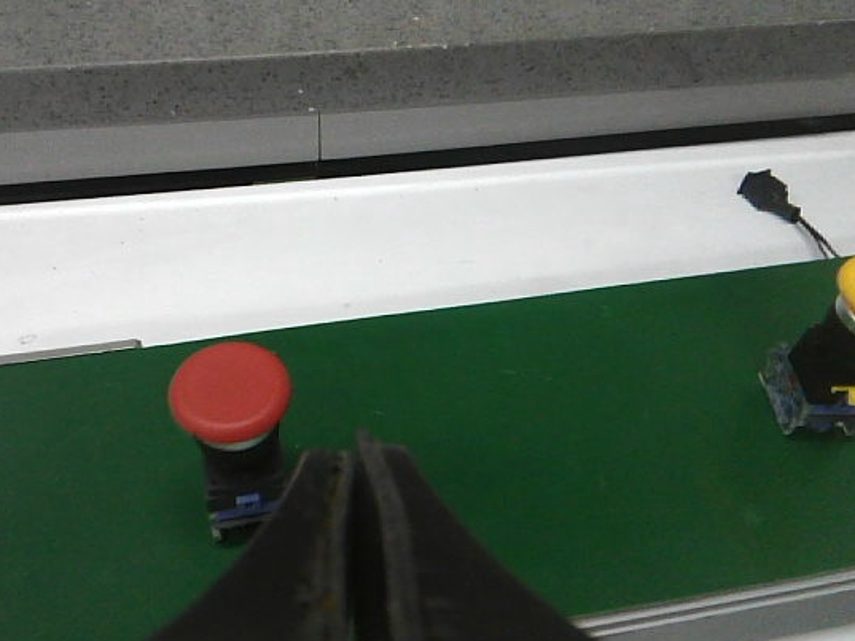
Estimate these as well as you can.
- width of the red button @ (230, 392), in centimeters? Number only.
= 3.7
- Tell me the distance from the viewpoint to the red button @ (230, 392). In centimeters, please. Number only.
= 23.6
